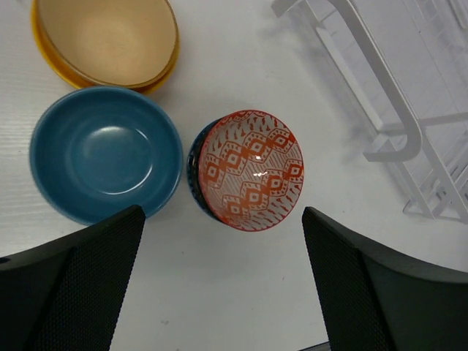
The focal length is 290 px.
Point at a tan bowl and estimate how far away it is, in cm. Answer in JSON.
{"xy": [114, 42], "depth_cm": 28.9}
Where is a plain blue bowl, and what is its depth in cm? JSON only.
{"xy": [106, 148], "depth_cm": 26.5}
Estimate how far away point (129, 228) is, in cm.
13.0
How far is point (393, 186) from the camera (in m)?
0.473
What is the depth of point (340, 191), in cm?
43.1
